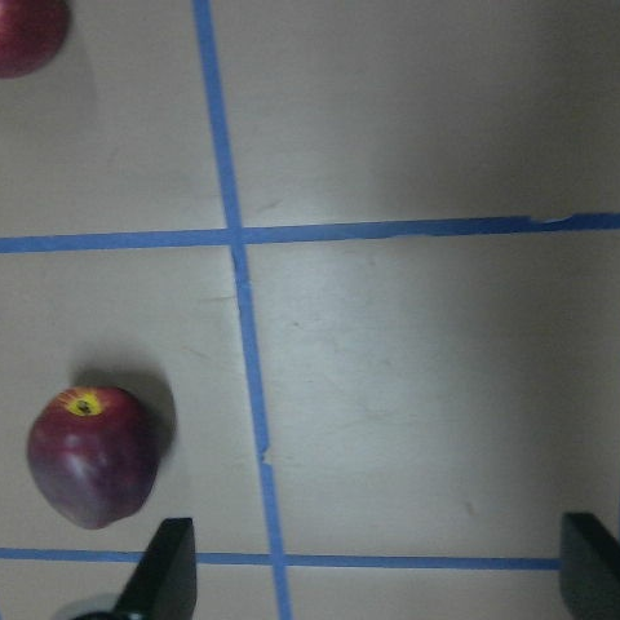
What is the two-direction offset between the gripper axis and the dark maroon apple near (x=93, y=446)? To line the gripper up with the dark maroon apple near (x=93, y=446) in its own frame, it should move 14.7 cm left and 3.9 cm down.
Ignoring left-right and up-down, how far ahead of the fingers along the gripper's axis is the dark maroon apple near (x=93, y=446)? Along the tool axis, the dark maroon apple near (x=93, y=446) sits beyond the tool tip by 17.7 cm.
